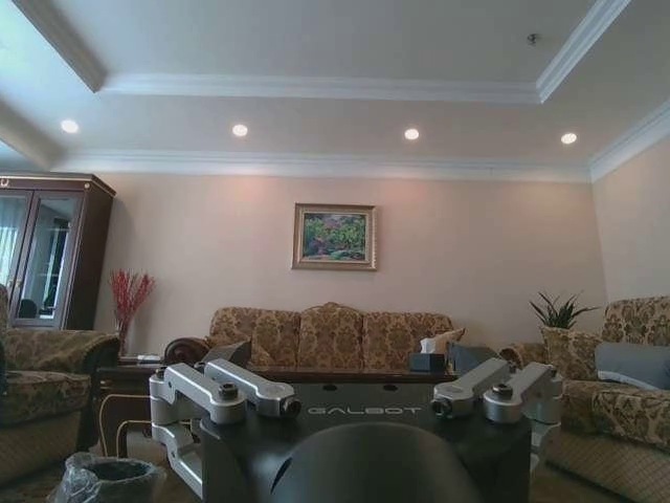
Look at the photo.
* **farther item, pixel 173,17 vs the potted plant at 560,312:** The potted plant at 560,312.
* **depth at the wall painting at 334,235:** 386 centimeters.
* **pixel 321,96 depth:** 311 centimeters.
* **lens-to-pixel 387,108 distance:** 326 centimeters.
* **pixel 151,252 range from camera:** 381 centimeters.
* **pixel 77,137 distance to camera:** 381 centimeters.
